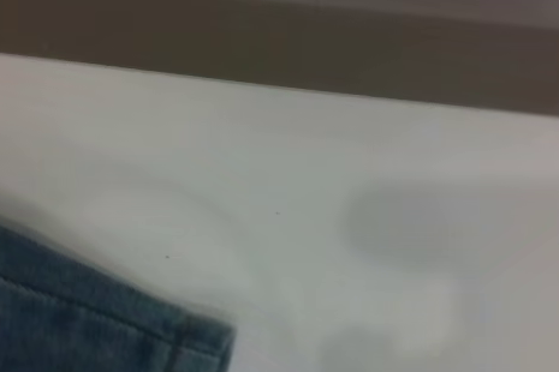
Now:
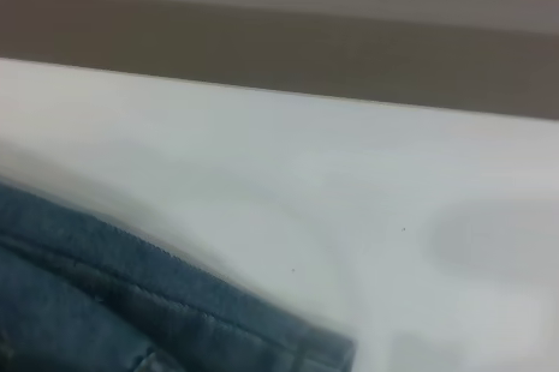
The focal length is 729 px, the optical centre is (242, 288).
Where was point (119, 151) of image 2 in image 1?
out of view
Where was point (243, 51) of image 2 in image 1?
[119, 30]
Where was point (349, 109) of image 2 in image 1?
[229, 91]
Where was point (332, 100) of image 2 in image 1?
[212, 81]
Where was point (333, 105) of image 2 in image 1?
[213, 86]
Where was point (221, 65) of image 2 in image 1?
[96, 45]
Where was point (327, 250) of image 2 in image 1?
[212, 235]
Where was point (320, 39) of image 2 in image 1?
[198, 18]
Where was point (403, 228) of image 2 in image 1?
[286, 212]
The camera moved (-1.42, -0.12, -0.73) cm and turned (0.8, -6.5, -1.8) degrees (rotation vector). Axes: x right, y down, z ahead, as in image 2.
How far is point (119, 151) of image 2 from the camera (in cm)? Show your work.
In image 1: out of view, so can't triangulate
Estimated depth ≈ 33.9 cm
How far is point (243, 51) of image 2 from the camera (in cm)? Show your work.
In image 1: (119, 30)
Lens distortion: small
Corrected for the turn = (119, 30) rotated by (-0.8, 6.5, 1.8) degrees = (211, 42)
Shift in x = 211 − 243 = -32 px
Pixels from centre = 211 − 242 = -31 px
Depth = (focal length × move right − pixels from centre × move ahead) / shift = (729 × (-1.42) − (-31) × (-0.73)) / (-32) = (-1035.18 − 22.63) / (-32) = -1057.81 / (-32) = 33.1 cm
